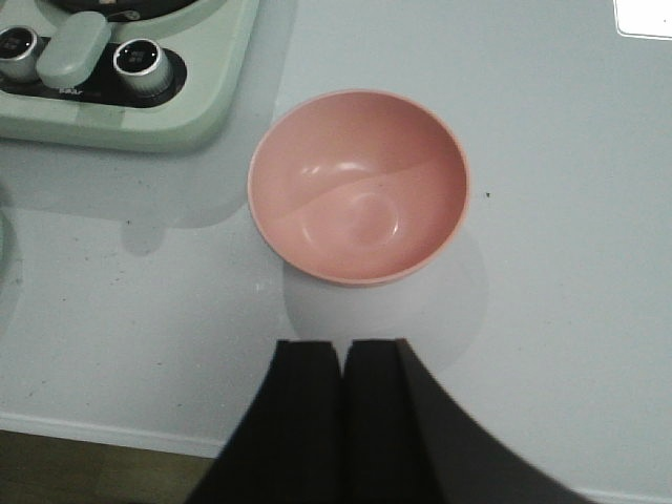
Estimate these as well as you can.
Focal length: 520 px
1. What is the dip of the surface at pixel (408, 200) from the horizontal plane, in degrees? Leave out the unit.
9
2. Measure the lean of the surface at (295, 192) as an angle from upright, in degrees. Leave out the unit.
53
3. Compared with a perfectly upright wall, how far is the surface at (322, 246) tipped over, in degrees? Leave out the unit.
67
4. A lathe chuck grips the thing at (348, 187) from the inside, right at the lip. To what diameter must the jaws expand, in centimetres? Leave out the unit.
12.5
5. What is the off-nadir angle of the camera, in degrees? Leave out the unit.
22
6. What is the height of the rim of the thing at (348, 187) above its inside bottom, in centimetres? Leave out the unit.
4.9
